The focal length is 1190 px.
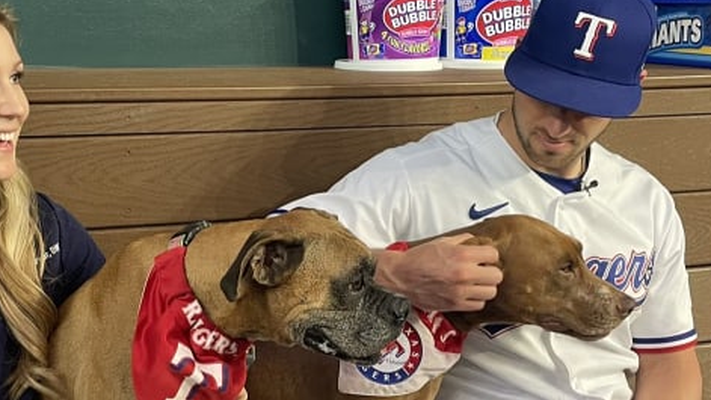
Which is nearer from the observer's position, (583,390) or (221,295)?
(221,295)

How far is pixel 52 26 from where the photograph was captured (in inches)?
118

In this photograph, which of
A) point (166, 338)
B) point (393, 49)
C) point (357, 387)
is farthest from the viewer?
point (393, 49)

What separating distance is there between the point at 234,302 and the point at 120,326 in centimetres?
26

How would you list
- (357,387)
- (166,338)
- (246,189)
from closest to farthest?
(166,338)
(357,387)
(246,189)

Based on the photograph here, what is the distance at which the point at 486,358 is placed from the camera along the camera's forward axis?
97.2 inches

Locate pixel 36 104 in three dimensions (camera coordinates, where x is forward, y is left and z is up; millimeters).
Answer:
(2397, 654, 198)

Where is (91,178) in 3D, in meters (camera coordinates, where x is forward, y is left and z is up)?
(2.49, 0.56, 0.05)

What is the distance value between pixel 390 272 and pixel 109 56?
4.22 ft

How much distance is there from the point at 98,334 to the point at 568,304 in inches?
34.2

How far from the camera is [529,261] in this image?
2.24m

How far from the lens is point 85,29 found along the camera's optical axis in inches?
120

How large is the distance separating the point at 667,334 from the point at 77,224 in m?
1.26

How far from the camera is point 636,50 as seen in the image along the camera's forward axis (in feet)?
7.75

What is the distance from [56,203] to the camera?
7.64ft

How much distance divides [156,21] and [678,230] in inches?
55.9

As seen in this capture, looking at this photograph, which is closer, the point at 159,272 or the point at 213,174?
the point at 159,272

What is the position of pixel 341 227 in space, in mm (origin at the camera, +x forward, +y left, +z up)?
(2024, 24, -46)

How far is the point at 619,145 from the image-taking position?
3064mm

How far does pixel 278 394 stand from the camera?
2470mm

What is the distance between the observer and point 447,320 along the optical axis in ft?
7.50

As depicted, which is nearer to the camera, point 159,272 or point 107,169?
point 159,272

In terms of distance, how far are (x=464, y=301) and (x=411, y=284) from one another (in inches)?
3.9
